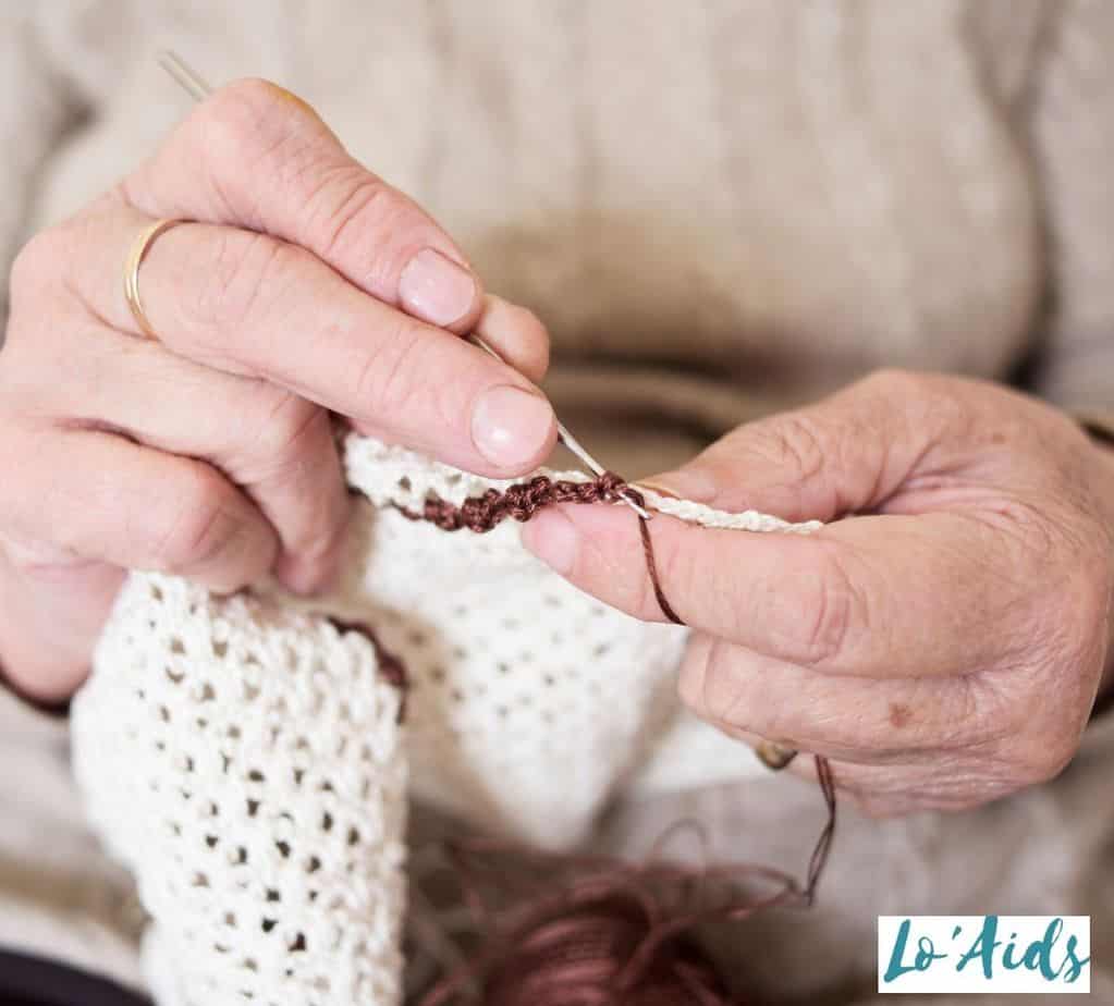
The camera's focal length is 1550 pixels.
Q1. What's the range from the camera to the metal crochet hook tip at x=205, y=89? Answer in a sentence.
A1. It's roughly 266 millimetres from the lens.

Q2. How far does the gold ring at x=135, y=271 extend at its longest? Tell me briefly.
A2. About 17 millimetres.

